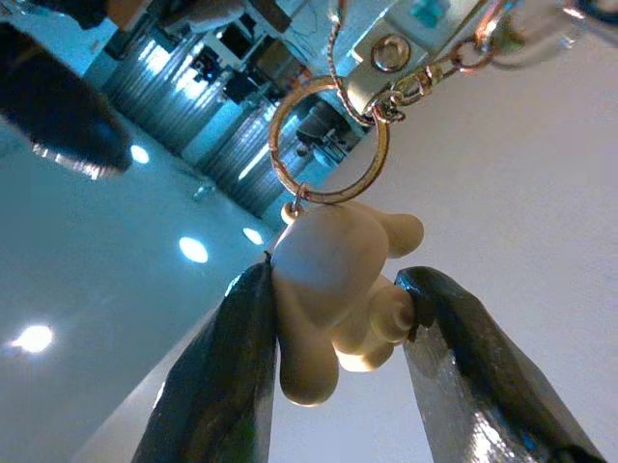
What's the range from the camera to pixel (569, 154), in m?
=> approx. 0.415m
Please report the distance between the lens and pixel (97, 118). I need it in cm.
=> approx. 13.8cm
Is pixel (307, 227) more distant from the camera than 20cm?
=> no
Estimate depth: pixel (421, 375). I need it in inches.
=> approx. 3.5in
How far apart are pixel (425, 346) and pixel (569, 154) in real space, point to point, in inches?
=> approx. 16.8in
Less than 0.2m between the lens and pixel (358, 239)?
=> yes
